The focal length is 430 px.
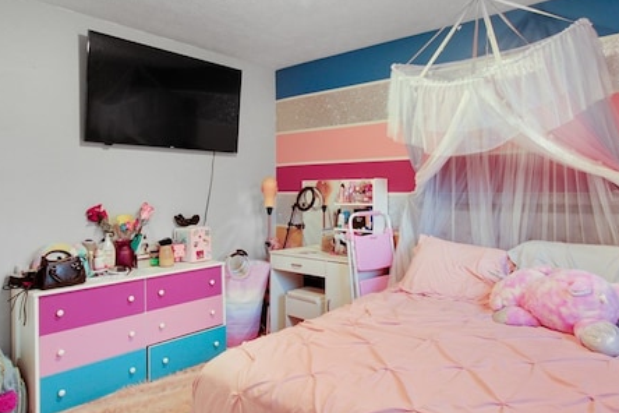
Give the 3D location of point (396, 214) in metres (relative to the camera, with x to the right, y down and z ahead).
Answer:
(0.71, 0.07, 3.42)

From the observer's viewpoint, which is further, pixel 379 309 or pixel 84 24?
pixel 84 24

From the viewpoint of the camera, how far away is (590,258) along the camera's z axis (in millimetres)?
2190

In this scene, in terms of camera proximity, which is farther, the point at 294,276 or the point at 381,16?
the point at 294,276

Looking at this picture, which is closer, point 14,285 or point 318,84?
point 14,285

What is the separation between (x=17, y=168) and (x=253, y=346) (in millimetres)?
2041

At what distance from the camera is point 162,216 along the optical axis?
3468 millimetres

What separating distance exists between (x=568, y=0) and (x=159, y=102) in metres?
2.86

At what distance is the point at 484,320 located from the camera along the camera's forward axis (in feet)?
6.72

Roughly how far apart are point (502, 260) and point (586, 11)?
1.61 metres

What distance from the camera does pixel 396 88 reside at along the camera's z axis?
2618 millimetres

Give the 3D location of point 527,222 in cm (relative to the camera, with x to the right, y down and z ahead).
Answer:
(136, 10, 260)

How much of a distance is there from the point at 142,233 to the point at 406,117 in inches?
83.7

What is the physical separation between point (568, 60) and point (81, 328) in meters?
3.07

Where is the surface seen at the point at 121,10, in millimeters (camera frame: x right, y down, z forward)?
(-1241, -1298, 2961)

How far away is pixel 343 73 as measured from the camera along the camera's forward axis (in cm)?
376

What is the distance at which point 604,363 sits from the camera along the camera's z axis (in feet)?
4.93

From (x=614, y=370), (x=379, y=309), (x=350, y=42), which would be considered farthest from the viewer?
(x=350, y=42)

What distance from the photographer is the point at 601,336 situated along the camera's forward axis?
162 centimetres

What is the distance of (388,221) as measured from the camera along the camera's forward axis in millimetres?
3256

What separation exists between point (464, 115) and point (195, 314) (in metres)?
2.32

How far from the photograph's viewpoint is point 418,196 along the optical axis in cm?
302

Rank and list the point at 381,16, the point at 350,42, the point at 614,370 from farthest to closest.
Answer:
1. the point at 350,42
2. the point at 381,16
3. the point at 614,370
